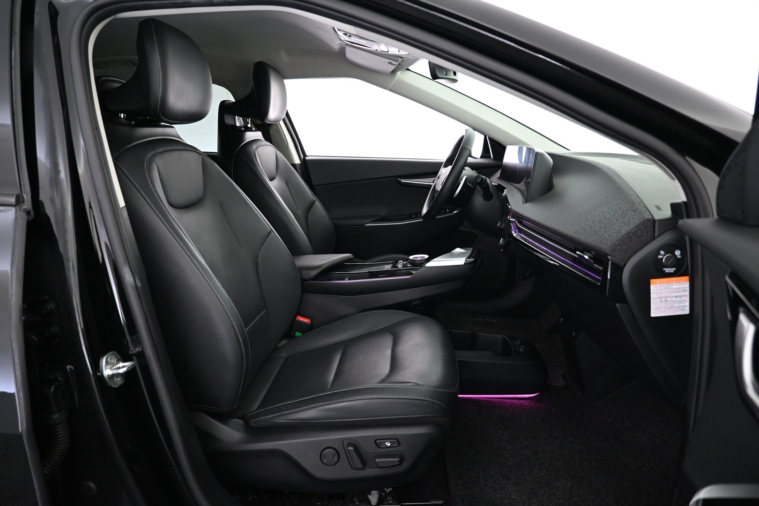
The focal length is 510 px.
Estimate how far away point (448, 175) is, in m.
1.797
